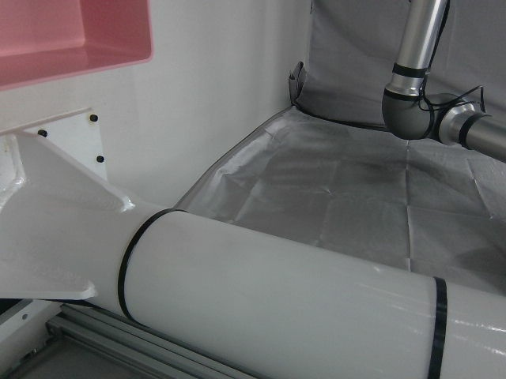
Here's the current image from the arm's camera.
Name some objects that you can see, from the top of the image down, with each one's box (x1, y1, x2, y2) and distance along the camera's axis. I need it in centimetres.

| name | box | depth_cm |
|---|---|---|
| pink plastic bin | [0, 0, 152, 90] | 41.8 |
| grey fabric curtain | [296, 0, 506, 124] | 135.0 |
| white mounting plate | [21, 109, 107, 180] | 48.2 |
| white cylindrical column | [125, 212, 506, 379] | 29.7 |
| aluminium profile rail | [47, 306, 259, 379] | 50.5 |

